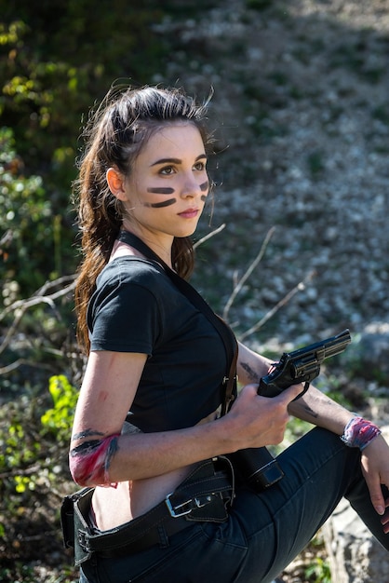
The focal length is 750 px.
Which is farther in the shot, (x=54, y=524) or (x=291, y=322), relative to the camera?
(x=291, y=322)

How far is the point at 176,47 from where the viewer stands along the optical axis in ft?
31.6

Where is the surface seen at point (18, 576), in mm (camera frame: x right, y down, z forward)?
(-687, 1107, 2926)

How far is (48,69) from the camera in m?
6.68

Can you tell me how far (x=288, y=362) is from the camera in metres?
1.98

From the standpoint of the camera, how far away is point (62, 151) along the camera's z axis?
6477 mm

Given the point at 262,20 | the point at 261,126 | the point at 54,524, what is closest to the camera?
the point at 54,524

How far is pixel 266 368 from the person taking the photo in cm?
238

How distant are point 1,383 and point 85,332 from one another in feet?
7.87

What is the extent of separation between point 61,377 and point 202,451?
1.41 metres

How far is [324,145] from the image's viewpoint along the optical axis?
836 cm

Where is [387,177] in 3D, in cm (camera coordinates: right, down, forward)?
(204, -120, 793)

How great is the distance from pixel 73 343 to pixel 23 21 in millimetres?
5478

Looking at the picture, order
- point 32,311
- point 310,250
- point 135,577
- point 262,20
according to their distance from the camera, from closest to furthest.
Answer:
point 135,577
point 32,311
point 310,250
point 262,20

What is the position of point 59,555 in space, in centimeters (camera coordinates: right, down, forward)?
(-55, 108, 307)

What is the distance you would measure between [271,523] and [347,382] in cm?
311

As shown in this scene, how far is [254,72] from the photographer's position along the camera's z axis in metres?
9.43

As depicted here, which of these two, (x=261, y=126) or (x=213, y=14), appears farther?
(x=213, y=14)

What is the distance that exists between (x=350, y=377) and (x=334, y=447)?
288 cm

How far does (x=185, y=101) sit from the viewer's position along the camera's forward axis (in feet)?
7.04

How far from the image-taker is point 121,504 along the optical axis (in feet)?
6.21

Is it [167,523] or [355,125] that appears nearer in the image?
[167,523]

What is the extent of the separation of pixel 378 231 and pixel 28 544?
4.98 m
